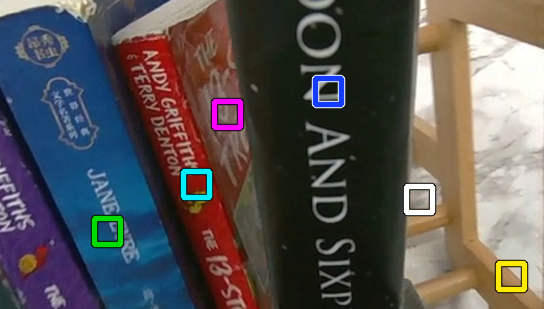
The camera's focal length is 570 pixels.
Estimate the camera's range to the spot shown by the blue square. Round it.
about 0.05 metres
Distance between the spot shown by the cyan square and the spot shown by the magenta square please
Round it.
about 0.03 metres
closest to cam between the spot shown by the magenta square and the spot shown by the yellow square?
the spot shown by the magenta square
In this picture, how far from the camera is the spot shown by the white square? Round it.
about 0.41 metres
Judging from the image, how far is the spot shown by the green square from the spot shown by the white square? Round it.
about 0.29 metres
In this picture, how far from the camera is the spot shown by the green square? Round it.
about 0.17 metres
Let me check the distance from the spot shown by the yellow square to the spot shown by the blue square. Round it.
about 0.31 metres
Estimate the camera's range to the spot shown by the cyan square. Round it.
about 0.19 metres
